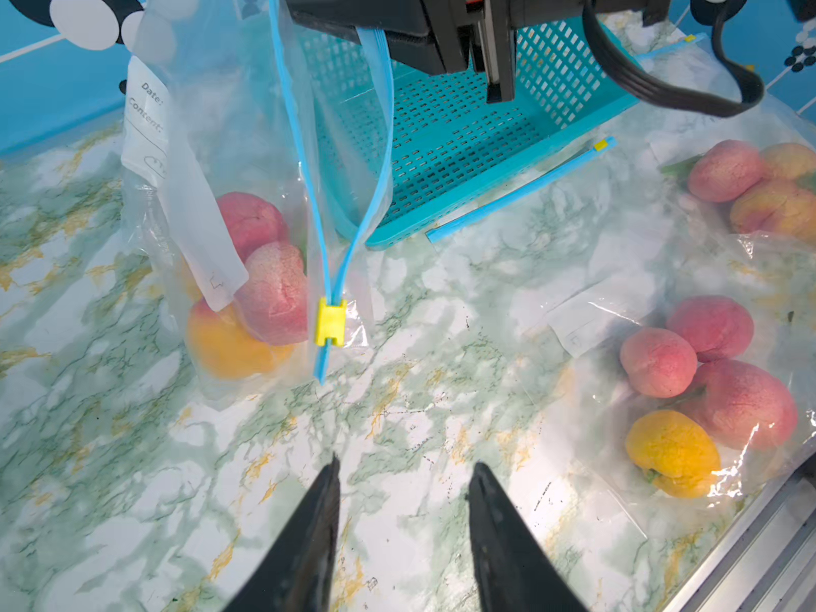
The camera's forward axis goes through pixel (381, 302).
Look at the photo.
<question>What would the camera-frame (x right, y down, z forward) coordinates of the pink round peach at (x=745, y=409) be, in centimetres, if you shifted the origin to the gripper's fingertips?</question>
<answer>(28.7, 4.5, 18.9)</answer>
